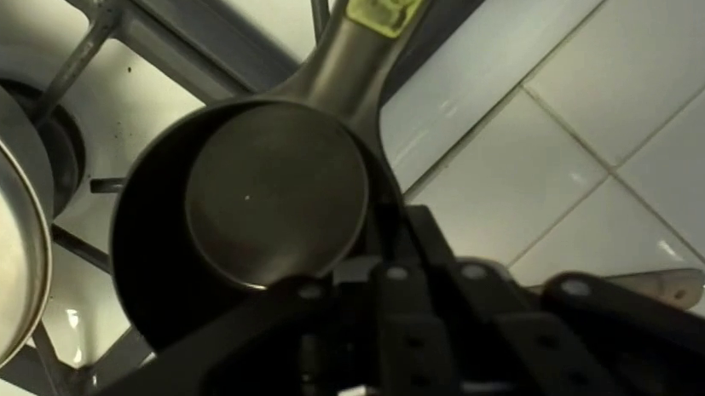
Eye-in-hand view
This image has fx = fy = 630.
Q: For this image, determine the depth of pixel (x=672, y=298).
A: It's about 15.9 in away.
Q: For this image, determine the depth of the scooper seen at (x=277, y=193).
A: It's about 6.8 in away.
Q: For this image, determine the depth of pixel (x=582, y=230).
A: It's about 14.9 in away.
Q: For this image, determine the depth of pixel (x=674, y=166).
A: It's about 14.5 in away.
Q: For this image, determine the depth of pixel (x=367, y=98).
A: It's about 5.9 in away.
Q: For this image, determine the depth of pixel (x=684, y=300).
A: It's about 16.1 in away.
